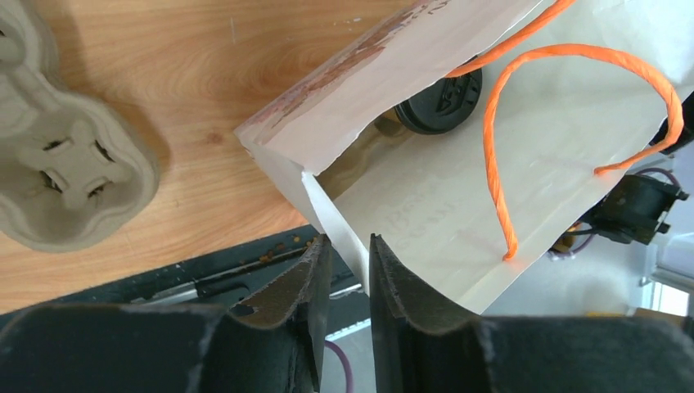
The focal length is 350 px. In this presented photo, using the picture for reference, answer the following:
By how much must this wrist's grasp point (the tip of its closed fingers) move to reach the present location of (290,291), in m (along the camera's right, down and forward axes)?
(-0.014, 0.005, -0.064)

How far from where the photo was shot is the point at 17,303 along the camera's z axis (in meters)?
0.32

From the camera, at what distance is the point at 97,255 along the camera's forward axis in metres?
0.33

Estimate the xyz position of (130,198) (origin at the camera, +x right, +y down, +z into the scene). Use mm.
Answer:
(-174, -1, 274)

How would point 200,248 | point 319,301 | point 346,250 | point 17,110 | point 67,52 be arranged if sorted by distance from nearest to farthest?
point 319,301 → point 346,250 → point 17,110 → point 67,52 → point 200,248

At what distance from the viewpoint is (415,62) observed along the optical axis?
14.5 centimetres

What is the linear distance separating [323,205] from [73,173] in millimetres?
269

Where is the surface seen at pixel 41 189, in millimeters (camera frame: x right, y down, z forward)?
(-241, -8, 270)

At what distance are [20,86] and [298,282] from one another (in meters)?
0.27

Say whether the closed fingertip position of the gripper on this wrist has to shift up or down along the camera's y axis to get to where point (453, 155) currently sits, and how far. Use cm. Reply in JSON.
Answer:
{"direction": "up", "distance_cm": 5.3}

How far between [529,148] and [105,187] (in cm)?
33.1

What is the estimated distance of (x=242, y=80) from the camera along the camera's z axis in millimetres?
351

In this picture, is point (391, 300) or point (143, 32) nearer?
point (391, 300)

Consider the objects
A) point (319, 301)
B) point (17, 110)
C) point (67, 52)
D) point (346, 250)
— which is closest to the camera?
point (319, 301)

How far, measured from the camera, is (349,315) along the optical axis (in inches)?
18.02

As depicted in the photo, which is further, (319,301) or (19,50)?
(19,50)

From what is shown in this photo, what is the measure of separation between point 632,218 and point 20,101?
2.024ft

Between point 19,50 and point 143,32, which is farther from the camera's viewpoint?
point 143,32

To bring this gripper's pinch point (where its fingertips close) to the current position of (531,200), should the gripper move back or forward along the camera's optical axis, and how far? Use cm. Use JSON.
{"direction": "forward", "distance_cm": 6.1}

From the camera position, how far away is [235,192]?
37.2 centimetres

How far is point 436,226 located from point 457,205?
0.074 feet

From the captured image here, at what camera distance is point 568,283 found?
0.64 meters

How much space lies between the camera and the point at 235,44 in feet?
1.12

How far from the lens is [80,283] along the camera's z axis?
1.092ft

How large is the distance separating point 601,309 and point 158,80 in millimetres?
850

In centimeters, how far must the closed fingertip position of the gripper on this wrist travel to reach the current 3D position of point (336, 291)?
30.9

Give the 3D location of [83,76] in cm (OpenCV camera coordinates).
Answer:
(-23.2, -10.6, 30.0)
